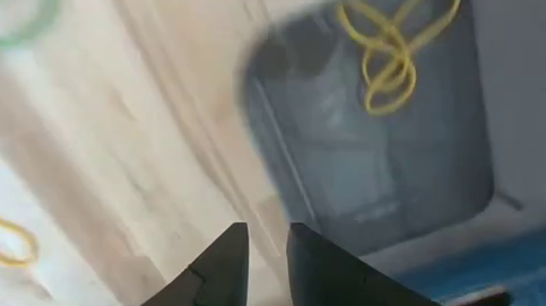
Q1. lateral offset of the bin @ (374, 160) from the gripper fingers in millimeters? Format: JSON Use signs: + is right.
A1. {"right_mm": 82}

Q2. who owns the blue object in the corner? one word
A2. Unknown

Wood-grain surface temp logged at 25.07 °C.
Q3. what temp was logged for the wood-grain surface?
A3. 25.07 °C

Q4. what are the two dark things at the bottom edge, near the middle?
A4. black gripper fingers

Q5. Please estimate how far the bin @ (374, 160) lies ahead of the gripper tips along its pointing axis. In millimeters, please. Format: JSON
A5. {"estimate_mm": 134}

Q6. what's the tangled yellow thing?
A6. looped cord or band

